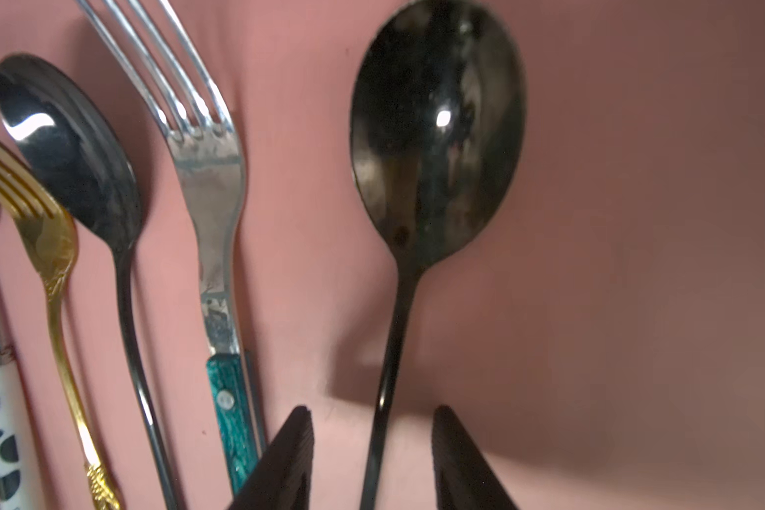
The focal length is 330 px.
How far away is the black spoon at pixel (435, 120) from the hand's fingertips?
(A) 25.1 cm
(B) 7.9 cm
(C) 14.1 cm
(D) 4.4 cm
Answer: B
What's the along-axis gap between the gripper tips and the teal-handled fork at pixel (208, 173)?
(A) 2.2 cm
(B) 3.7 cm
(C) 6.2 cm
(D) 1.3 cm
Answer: B
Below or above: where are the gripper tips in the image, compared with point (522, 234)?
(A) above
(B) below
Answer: B
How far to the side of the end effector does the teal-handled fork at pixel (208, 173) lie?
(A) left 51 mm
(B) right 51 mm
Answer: A
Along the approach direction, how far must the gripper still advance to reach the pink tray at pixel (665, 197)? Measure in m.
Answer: 0.009 m.
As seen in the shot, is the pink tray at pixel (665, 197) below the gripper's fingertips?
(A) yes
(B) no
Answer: B
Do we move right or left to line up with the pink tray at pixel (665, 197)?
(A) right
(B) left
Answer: A
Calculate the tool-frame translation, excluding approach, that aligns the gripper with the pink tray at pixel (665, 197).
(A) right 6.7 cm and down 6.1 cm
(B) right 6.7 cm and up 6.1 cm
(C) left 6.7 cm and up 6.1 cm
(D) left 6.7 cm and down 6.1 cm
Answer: B
